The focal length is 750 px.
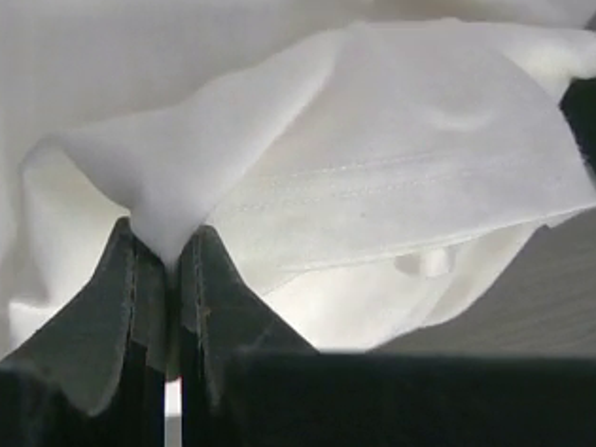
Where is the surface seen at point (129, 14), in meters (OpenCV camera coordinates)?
(-0.042, -0.053, 0.181)

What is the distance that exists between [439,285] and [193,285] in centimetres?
16.7

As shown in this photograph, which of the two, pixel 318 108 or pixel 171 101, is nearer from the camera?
pixel 318 108

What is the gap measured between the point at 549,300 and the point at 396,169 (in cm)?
24.9

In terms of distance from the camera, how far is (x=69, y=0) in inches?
6.70

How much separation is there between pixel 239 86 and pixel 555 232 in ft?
0.799

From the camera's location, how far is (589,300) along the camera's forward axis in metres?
0.417

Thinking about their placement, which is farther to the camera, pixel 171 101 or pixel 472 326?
pixel 472 326

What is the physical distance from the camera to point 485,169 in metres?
0.184

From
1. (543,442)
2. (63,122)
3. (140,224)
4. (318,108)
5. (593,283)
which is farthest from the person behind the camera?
(593,283)

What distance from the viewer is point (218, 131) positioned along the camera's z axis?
14.9 centimetres

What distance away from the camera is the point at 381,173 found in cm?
17.0

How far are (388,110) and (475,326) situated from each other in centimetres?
21.7

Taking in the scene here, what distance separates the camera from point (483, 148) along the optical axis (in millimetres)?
184

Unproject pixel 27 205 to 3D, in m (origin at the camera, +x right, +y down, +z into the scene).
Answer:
(-0.066, -0.004, 0.174)

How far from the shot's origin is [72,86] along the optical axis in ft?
0.596

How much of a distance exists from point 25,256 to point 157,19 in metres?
0.071

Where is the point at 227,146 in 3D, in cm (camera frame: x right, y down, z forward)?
(-1.4, -1.5, 14.7)

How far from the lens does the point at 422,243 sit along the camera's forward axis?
174mm

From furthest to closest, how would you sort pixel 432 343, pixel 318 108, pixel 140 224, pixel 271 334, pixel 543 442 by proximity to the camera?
pixel 432 343 → pixel 318 108 → pixel 140 224 → pixel 271 334 → pixel 543 442

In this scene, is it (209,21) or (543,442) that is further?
(209,21)

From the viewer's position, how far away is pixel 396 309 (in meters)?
0.254
